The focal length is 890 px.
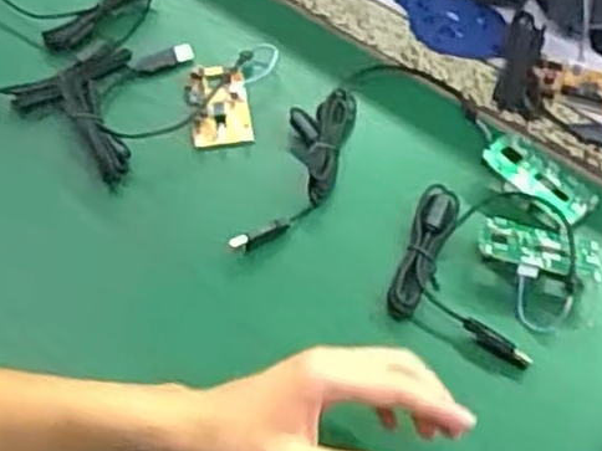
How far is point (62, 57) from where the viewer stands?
0.728 metres

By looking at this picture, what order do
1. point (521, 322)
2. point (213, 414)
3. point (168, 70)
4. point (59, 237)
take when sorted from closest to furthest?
point (213, 414), point (521, 322), point (59, 237), point (168, 70)

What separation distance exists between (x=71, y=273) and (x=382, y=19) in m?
0.334

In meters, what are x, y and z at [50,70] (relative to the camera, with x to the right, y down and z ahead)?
(-0.205, -0.127, 0.719)

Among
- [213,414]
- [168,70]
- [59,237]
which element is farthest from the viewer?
[168,70]

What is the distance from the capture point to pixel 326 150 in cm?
64.7

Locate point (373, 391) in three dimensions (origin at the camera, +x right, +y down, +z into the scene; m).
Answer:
(0.038, 0.086, 0.468)

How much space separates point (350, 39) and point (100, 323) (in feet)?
1.031

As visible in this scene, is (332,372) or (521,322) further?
(521,322)

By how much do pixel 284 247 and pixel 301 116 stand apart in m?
0.111

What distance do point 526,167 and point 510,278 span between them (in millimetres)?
85

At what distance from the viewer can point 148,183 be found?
0.666m

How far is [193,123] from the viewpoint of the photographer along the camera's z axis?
685 millimetres

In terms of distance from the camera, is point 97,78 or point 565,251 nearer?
point 565,251

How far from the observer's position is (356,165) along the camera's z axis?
2.165 feet

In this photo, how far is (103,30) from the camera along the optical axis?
0.740 m

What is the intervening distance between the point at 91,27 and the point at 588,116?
16.14 inches

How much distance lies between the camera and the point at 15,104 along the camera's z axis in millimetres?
701

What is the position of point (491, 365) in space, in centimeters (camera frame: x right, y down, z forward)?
(12.1, 8.9, 57.5)

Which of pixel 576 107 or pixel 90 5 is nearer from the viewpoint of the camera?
pixel 576 107

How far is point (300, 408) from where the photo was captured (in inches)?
18.22

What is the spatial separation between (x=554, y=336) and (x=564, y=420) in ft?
0.185

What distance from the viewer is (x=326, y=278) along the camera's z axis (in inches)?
24.19
